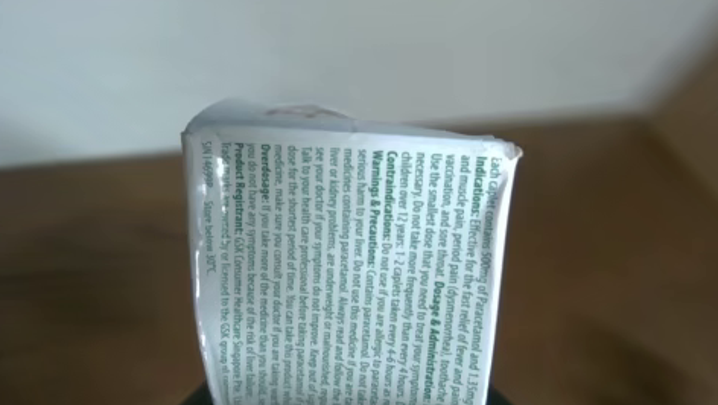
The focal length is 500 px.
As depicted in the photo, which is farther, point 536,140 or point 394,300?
point 536,140

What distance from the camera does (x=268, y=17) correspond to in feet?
1.58

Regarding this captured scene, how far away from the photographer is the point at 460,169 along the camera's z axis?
0.07m

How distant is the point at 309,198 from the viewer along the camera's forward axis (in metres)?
0.07

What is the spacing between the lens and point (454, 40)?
2.081 feet

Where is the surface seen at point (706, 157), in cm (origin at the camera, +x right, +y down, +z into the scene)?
(66.4, -8.5, 95.1)

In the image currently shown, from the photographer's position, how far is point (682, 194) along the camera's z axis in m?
0.93

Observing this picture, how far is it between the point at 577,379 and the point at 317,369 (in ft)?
1.96

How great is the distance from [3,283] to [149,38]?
25.6 centimetres

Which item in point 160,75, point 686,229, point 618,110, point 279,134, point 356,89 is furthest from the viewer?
point 618,110

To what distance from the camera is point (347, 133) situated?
7.4 centimetres

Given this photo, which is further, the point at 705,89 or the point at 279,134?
the point at 705,89

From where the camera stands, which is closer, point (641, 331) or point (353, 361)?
point (353, 361)

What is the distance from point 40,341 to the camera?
411mm

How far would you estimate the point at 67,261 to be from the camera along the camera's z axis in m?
0.46

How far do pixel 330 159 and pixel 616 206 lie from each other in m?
0.87

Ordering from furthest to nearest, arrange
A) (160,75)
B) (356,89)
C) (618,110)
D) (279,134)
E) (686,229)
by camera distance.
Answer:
(618,110) → (686,229) → (356,89) → (160,75) → (279,134)

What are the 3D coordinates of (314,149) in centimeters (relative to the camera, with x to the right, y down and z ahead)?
(-0.7, -0.8, 7.4)

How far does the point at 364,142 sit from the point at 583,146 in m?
0.94

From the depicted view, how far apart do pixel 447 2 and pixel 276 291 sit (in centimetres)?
57.0

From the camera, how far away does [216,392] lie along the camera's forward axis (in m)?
0.08

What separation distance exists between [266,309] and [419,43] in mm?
576

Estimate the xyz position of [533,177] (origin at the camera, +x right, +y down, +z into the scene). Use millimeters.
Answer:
(280, -40, 803)
